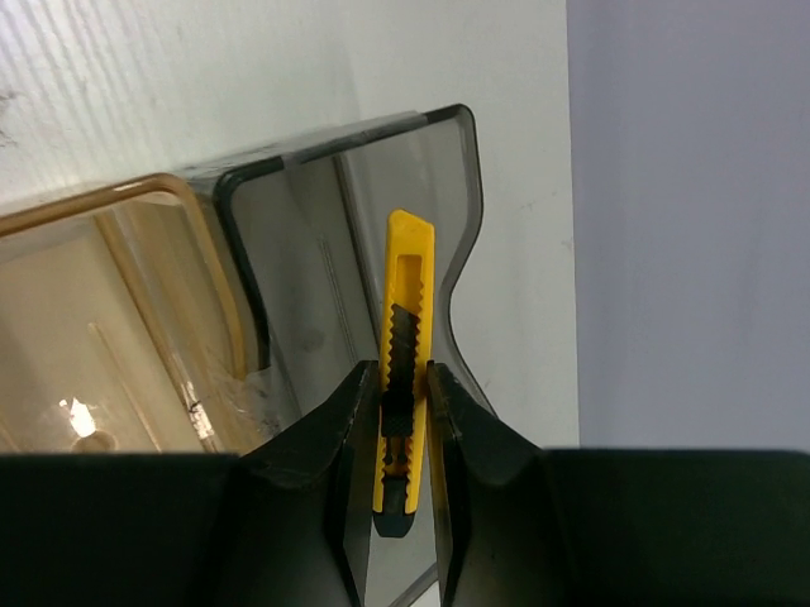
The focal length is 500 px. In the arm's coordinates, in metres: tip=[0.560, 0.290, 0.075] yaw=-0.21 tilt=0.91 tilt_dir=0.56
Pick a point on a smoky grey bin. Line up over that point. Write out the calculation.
Smoky grey bin: at (317, 240)
Spot straight below the gripper: (297, 325)
Offset right in the picture ≈ 0.011 m
Offset up in the picture ≈ 0.032 m
Picture right, in the arm's axes = (cos(yaw), sin(yaw)) = (cos(-0.21), sin(-0.21)) = (0.978, -0.208)
Picture up, in the arm's axes = (-sin(yaw), cos(yaw)) = (0.208, 0.978)
Move = offset right · picture right + offset up · picture up = 0.011 · (0.978, -0.208) + 0.032 · (0.208, 0.978) = (0.017, 0.029) m
New position = tip + move = (0.560, 0.290) + (0.017, 0.029) = (0.577, 0.319) m
Length of the move = √(0.017² + 0.029²) = 0.034 m
Lined up to begin with (within 0.02 m)? 0.034 ≥ 0.02, so no
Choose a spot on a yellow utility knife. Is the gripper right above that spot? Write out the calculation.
Yellow utility knife: at (408, 285)
Spot straight below the gripper: (297, 325)
Offset right in the picture ≈ -0.004 m
Offset up in the picture ≈ 0.028 m
Picture right, in the arm's axes = (cos(yaw), sin(yaw)) = (cos(-0.21), sin(-0.21)) = (0.978, -0.208)
Picture up, in the arm's axes = (-sin(yaw), cos(yaw)) = (0.208, 0.978)
Move = offset right · picture right + offset up · picture up = -0.004 · (0.978, -0.208) + 0.028 · (0.208, 0.978) = (0.002, 0.028) m
New position = tip + move = (0.560, 0.290) + (0.002, 0.028) = (0.562, 0.318) m
Length of the move = √(0.002² + 0.028²) = 0.028 m
Lined up (within 0.02 m)? 0.028 ≥ 0.02, so no
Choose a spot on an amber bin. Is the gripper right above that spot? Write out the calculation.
Amber bin: at (114, 304)
Spot straight below the gripper: (297, 325)
Offset right in the picture ≈ -0.060 m
Offset up in the picture ≈ 0.020 m
Picture right, in the arm's axes = (cos(yaw), sin(yaw)) = (cos(-0.21), sin(-0.21)) = (0.978, -0.208)
Picture up, in the arm's axes = (-sin(yaw), cos(yaw)) = (0.208, 0.978)
Move = offset right · picture right + offset up · picture up = -0.060 · (0.978, -0.208) + 0.020 · (0.208, 0.978) = (-0.055, 0.032) m
New position = tip + move = (0.560, 0.290) + (-0.055, 0.032) = (0.505, 0.322) m
Length of the move = √((-0.055)² + 0.032²) = 0.064 m
Lined up (within 0.02 m)? 0.064 ≥ 0.02, so no
